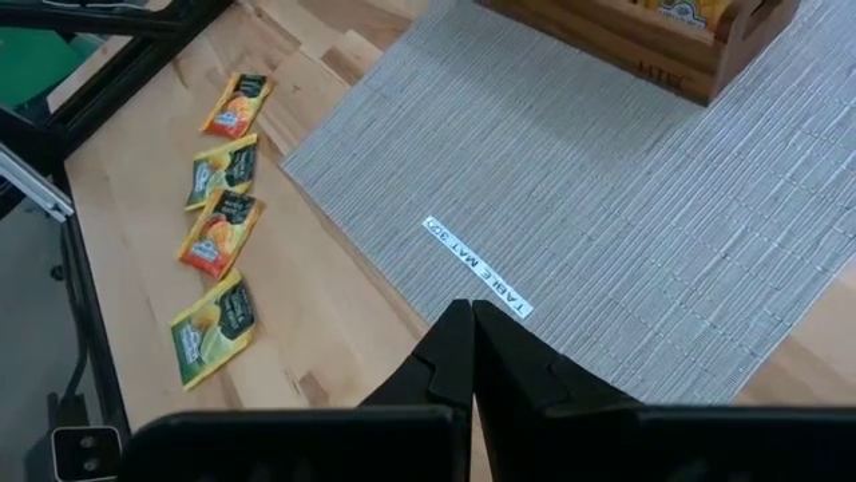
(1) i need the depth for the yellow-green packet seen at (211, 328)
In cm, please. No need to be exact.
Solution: 34cm
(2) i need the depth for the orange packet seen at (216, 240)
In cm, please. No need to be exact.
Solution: 38cm
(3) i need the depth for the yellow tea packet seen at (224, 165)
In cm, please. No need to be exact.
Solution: 42cm
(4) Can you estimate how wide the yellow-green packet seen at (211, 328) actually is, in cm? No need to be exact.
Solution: 8cm
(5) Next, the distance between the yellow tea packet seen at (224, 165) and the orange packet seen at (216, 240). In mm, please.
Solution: 82mm
